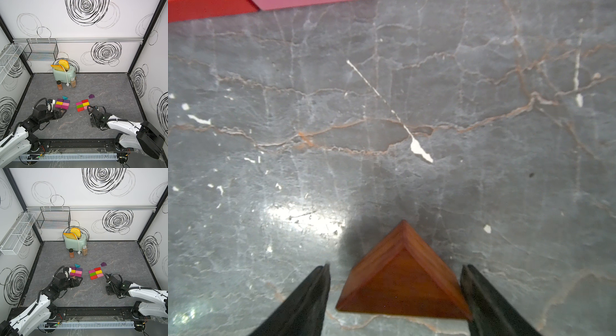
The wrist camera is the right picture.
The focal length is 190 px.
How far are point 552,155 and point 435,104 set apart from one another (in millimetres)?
66

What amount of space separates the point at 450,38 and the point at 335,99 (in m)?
0.067

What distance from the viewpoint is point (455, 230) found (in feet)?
0.341

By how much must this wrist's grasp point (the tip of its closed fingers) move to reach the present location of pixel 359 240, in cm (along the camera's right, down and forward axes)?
(-2.1, -1.2, 1.2)

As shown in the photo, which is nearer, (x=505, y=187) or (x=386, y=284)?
(x=386, y=284)

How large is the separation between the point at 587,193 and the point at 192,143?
220 millimetres

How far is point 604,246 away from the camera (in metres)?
0.099

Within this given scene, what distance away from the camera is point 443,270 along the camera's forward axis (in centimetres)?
8.9

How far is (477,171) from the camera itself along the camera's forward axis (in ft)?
0.329

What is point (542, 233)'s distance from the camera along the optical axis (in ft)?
0.331

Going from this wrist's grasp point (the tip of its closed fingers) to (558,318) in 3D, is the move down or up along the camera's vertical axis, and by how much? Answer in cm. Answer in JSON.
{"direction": "down", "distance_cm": 2.9}

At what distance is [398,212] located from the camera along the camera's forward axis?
0.105 meters

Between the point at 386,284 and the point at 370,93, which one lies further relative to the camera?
the point at 370,93

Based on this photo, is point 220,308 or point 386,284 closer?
point 386,284

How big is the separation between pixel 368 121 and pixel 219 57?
3.46 inches

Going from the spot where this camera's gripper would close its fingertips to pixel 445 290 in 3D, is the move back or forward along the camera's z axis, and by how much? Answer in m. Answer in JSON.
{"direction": "back", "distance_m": 0.021}

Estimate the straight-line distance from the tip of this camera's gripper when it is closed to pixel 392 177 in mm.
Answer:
46

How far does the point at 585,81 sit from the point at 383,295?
0.449 ft

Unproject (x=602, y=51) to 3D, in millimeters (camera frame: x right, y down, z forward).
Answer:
(105, -54, 92)

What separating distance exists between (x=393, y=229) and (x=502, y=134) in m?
0.075

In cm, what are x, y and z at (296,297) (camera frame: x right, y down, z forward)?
(-3.6, 4.6, 7.2)

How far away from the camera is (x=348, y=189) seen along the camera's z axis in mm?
106

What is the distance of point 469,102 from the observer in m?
0.098

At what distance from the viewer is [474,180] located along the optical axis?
101 mm

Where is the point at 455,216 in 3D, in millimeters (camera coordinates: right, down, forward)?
(35, 25, 103)
